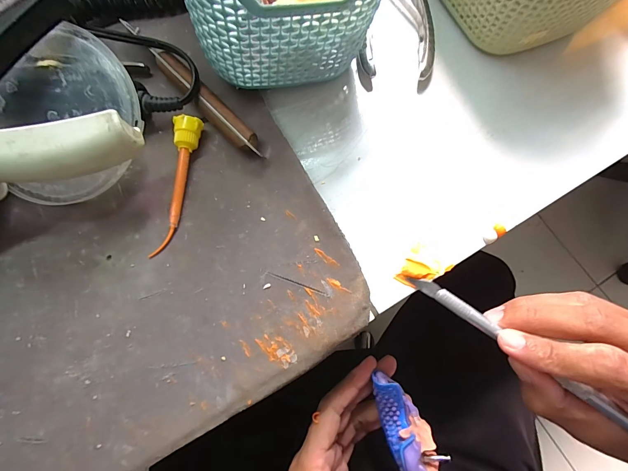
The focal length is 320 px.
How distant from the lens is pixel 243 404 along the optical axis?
6.80 inches

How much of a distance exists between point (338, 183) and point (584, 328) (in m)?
0.153

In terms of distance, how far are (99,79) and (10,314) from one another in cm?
14.3

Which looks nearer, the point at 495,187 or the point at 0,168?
the point at 0,168

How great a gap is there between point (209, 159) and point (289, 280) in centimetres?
9.6

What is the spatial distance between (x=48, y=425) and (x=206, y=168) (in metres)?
0.165

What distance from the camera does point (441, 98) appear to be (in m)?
0.228

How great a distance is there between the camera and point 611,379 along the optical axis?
0.464 feet

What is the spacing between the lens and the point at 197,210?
0.200m

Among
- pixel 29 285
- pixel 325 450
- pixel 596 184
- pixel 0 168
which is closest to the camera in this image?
pixel 0 168

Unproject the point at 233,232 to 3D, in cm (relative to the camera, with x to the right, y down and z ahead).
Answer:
(-5.0, -0.2, 19.7)

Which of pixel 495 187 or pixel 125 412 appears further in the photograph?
pixel 495 187

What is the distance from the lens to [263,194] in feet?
0.670

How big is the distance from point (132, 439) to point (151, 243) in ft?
0.345

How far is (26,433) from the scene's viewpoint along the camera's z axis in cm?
16.6

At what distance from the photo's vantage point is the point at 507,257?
961 mm

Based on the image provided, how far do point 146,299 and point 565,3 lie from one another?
0.303 metres

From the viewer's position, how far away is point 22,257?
0.624 feet

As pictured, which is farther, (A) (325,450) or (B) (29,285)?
(A) (325,450)

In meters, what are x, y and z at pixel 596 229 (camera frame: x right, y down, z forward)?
(0.859, -0.017, 0.972)

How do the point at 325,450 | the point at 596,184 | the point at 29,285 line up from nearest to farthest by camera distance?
the point at 29,285 → the point at 325,450 → the point at 596,184

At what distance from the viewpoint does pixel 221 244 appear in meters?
0.195

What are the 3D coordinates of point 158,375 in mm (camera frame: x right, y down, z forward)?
(-85, 77, 174)
